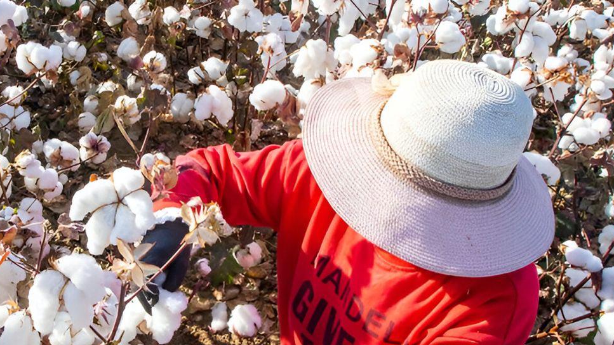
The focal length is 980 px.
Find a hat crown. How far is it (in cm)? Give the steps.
Pixel: (458, 123)
Edge pixels: (385, 104), (527, 139)
Size in the image = √((527 − 385)² + (139 − 104)²) = 146 px
Real size ≈ 20.1 cm
Distance from the camera = focal length × real size / size in the image = 980 × 20.1 / 146 = 134.9 cm
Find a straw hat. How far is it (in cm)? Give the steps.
Pixel: (433, 168)
Edge pixels: (311, 99), (553, 234)
Size in the image = √((553 − 311)² + (234 − 99)²) = 277 px
Real size ≈ 39.5 cm
Distance from the camera = focal length × real size / size in the image = 980 × 39.5 / 277 = 139.7 cm
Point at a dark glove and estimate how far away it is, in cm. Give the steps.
Pixel: (162, 259)
Edge pixels: (150, 312), (174, 221)
Size in the image = √((174 − 150)² + (312 − 221)²) = 94 px
Real size ≈ 14.2 cm
Distance from the camera = focal length × real size / size in the image = 980 × 14.2 / 94 = 148.0 cm
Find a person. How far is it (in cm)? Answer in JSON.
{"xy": [382, 262], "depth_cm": 156.2}
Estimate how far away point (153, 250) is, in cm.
148.1
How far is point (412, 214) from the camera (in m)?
1.388
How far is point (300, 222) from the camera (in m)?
1.717
